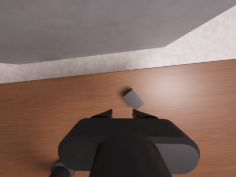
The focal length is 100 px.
need to line the fingers up with the block at pixel <132, 99>, which way, left or right?
Answer: right
Tell me the distance between the camera and the block at pixel <132, 99>. Report lengths in inches. Digits only.
Answer: 11.4
